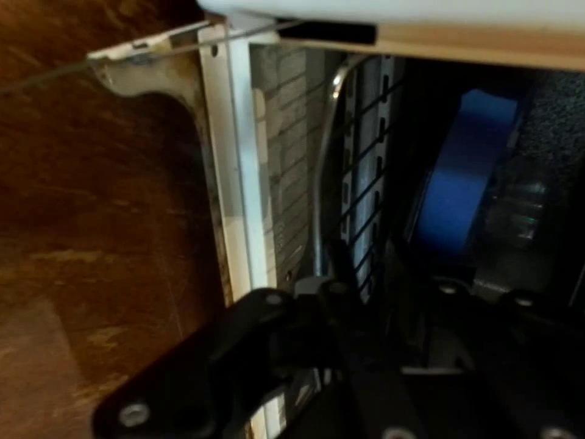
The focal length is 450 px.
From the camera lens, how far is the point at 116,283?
0.170 m

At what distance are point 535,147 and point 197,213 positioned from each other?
10.54 inches

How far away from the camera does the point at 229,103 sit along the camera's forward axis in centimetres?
15.6

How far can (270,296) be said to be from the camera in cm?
11.9

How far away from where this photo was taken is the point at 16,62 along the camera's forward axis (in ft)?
0.397

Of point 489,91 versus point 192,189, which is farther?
point 489,91

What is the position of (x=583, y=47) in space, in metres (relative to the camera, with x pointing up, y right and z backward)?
(0.041, 0.069, -0.107)

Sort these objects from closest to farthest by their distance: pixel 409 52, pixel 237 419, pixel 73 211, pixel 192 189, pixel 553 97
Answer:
pixel 237 419 → pixel 409 52 → pixel 73 211 → pixel 192 189 → pixel 553 97

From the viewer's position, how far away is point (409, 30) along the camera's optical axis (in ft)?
0.399

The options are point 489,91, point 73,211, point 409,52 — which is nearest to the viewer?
point 409,52

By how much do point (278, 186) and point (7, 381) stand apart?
0.131 m

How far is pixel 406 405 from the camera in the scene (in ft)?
0.247

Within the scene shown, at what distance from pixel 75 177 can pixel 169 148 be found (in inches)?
1.65

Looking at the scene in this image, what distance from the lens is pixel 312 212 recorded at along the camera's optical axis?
24.8 centimetres

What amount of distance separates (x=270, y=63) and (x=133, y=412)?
0.457 feet

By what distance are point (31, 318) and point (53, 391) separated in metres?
0.032

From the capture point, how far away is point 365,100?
0.765 ft

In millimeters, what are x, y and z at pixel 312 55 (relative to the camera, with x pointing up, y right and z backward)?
(76, 9, -207)

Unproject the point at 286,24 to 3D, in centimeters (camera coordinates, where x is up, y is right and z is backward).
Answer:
(5.9, -0.2, -13.5)

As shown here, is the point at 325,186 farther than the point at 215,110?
Yes

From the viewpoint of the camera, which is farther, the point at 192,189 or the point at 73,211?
the point at 192,189

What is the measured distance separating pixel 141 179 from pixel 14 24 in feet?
0.210

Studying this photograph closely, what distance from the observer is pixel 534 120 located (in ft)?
1.084
